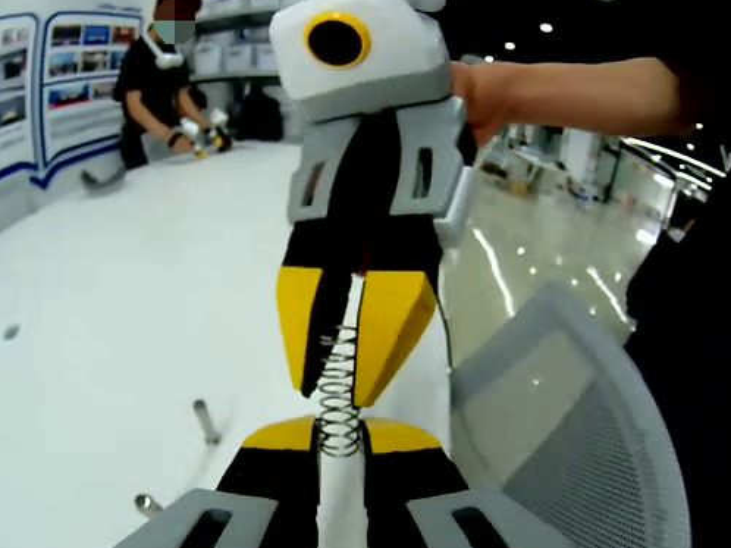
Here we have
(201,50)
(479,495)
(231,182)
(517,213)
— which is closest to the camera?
(479,495)

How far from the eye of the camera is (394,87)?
0.389 ft

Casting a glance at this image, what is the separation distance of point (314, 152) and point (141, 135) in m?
1.448

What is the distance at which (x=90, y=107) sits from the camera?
1.321 meters

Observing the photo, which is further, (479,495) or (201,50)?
(201,50)

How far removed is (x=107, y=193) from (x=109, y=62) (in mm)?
1769

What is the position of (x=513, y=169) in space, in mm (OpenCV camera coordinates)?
(2572, -1761, 4732)

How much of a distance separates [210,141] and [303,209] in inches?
59.58

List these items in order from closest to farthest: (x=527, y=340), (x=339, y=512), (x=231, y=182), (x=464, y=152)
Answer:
(x=464, y=152) → (x=339, y=512) → (x=527, y=340) → (x=231, y=182)

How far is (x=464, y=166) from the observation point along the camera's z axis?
0.379 feet

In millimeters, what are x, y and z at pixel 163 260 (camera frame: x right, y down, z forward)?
(-347, -23, 458)

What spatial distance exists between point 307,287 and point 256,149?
1555 millimetres

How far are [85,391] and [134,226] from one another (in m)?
0.458

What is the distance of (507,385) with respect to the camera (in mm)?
292

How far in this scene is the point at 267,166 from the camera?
1105 mm

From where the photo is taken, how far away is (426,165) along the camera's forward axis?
0.404ft

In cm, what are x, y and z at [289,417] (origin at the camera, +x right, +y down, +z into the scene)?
(-7.0, 13.8, 27.0)

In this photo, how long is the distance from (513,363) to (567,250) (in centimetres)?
356.6

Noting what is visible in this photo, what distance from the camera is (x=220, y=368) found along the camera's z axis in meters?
0.302

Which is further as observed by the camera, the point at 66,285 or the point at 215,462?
the point at 66,285

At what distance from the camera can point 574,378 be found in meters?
0.223

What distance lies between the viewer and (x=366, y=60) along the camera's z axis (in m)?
0.107

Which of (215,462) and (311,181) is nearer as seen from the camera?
(311,181)
